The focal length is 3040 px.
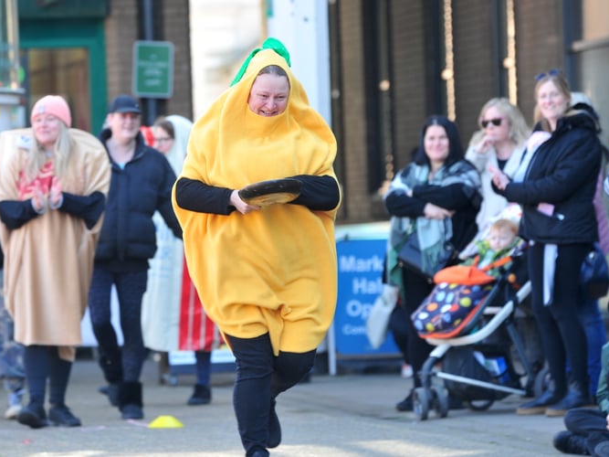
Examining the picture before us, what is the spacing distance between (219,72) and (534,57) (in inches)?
363

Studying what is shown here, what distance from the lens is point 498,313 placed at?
17921 millimetres

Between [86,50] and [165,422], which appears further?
[86,50]

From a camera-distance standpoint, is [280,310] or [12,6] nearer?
[280,310]

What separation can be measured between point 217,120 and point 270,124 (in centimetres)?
24

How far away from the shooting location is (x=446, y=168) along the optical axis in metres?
18.7

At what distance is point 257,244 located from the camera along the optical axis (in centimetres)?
1286

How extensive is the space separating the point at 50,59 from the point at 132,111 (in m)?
16.0

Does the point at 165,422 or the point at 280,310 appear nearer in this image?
the point at 280,310

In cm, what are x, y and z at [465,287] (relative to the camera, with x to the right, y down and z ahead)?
(95, 35, 1797)

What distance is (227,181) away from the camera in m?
12.9

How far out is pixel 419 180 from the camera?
1880cm

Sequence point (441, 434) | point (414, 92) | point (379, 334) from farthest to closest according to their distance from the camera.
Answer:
point (414, 92), point (379, 334), point (441, 434)

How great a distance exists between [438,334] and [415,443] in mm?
2409

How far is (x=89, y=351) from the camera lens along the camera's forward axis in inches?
1083

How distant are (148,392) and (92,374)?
284 centimetres

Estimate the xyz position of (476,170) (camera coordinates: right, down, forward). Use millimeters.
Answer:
(1054, -356, 18640)

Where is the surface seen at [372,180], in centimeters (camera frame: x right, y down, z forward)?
(84, -59, 3731)

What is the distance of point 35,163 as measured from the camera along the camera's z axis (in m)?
17.6

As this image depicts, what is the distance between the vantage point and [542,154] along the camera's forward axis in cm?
1772

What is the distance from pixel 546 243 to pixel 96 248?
2706 millimetres

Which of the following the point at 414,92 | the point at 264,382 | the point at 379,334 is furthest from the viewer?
the point at 414,92

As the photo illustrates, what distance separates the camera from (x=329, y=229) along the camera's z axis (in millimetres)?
13375
